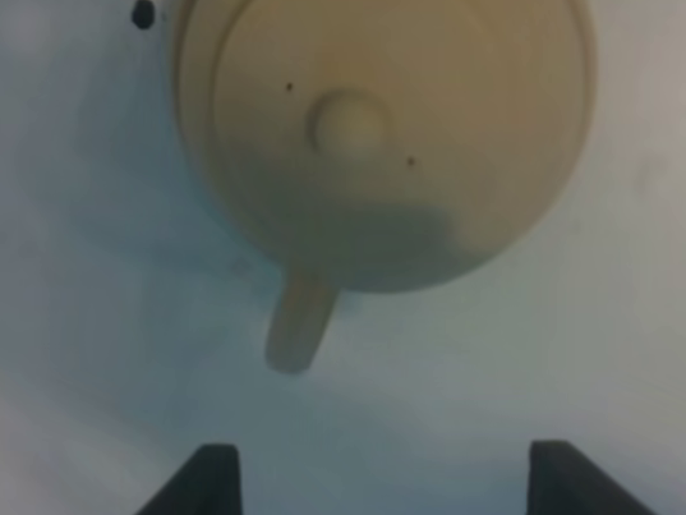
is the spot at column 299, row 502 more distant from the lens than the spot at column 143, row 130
Yes.
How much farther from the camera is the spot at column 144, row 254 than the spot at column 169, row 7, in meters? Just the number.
0.036
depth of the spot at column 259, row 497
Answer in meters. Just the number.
0.286
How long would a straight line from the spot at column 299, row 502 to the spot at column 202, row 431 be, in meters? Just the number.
0.044
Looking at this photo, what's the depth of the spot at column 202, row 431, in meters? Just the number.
0.279
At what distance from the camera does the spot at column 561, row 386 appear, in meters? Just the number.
0.255
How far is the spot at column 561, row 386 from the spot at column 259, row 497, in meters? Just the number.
0.116
